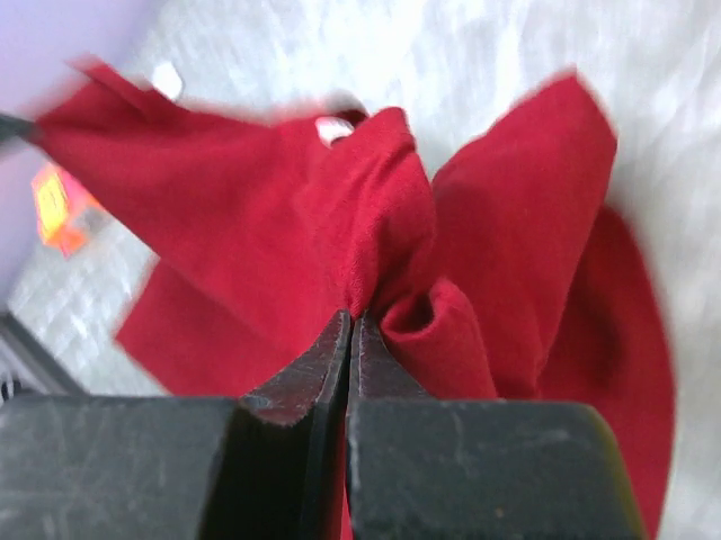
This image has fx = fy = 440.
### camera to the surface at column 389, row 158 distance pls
about 138 mm

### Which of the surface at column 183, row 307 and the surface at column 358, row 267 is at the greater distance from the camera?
the surface at column 183, row 307

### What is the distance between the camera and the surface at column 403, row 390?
about 82 mm

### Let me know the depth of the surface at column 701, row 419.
about 240 mm

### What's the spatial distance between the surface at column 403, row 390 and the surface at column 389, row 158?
about 80 mm

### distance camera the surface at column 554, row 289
about 199 mm

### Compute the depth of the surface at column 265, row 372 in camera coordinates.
about 373 mm

